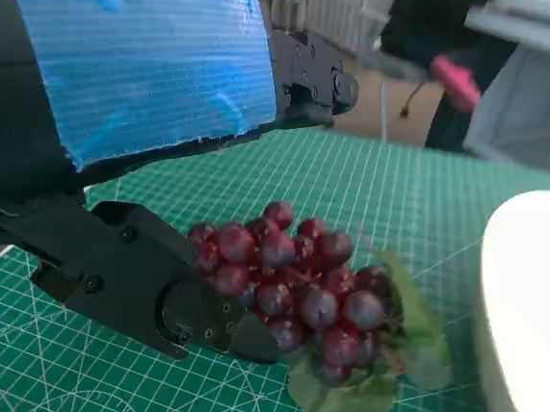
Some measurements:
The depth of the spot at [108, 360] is 0.19 metres.
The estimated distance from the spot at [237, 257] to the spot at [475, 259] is 0.18 metres.
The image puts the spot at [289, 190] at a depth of 0.33 metres.
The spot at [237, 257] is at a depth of 0.19 metres.
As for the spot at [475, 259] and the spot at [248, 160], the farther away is the spot at [248, 160].
